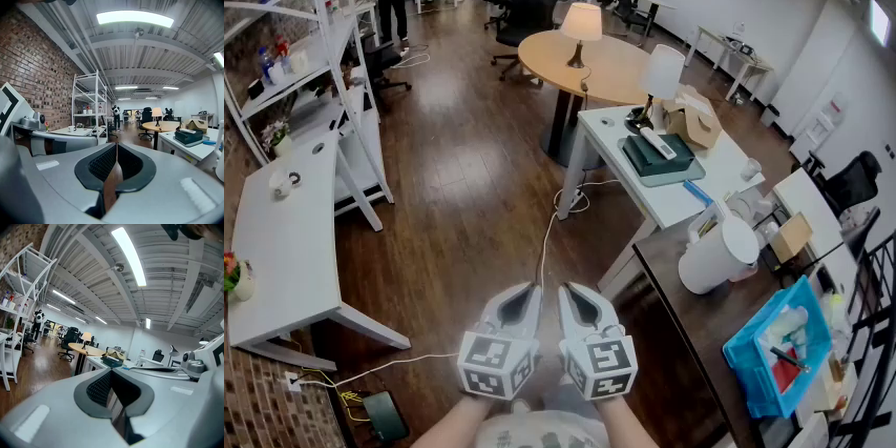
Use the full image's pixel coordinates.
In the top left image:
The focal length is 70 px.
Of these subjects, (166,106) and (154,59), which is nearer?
(154,59)

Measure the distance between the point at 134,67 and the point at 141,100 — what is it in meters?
3.19

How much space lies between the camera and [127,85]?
4333 mm

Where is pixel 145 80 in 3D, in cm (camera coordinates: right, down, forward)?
(209.4, -200.6, 360.0)

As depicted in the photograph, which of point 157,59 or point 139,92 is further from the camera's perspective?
point 139,92

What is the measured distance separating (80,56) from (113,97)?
3846 mm

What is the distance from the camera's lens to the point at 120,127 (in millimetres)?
4599

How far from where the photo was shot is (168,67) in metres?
2.02

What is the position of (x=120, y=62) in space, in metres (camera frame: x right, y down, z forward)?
(0.330, -1.951, 2.222)

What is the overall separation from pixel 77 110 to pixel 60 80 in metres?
0.84

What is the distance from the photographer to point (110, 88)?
12.826ft

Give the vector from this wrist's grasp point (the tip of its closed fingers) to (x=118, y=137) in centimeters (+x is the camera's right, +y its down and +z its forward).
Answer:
(27.1, 103.3, 251.8)

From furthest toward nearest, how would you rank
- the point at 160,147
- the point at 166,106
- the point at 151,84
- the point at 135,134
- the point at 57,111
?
1. the point at 166,106
2. the point at 151,84
3. the point at 135,134
4. the point at 57,111
5. the point at 160,147

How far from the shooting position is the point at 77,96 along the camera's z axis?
140.7 cm

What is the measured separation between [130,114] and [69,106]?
4.91 metres

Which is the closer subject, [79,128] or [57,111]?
[57,111]

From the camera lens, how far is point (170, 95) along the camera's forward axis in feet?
13.79

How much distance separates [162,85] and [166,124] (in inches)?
171.75

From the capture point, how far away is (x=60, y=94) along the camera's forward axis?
1.12 m

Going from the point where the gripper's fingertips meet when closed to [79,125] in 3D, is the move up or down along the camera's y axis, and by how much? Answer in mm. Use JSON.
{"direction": "down", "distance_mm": 279}

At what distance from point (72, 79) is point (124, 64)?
6.858 feet

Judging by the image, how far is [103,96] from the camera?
2.10 metres

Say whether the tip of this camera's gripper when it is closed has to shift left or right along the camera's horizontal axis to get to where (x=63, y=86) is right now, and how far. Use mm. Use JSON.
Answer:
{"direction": "left", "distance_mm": 1016}

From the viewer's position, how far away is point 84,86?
1.84 meters

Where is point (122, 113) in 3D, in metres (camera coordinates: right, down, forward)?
(0.917, 0.133, 5.586)

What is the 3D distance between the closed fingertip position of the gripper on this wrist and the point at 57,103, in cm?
140.8

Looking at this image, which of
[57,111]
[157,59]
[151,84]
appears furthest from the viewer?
[151,84]
